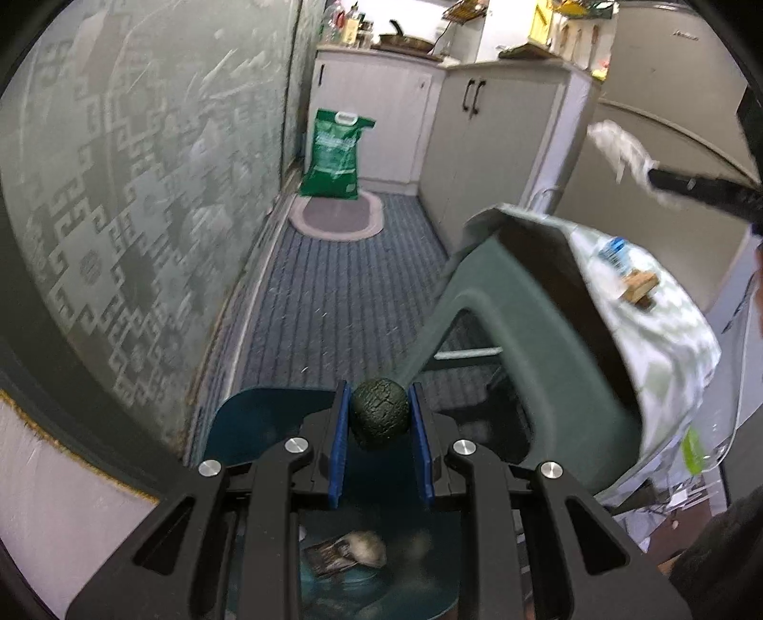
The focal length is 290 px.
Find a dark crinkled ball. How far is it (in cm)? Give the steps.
Position in the image: (378, 412)
Opposite edges: (372, 378), (385, 443)
Size in the image = √((385 − 372)² + (443 − 378)²) = 66 px
Physical size ≈ 2.6 cm
Depth = focal length × physical size / size in the image = 290 × 2.6 / 66 = 11.4 cm
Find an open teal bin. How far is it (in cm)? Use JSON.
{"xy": [253, 420], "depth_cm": 28.0}
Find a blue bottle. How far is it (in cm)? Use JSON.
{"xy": [615, 252], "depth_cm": 22.1}
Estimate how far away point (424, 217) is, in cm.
127.8
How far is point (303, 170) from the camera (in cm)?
130.1
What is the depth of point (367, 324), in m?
0.748
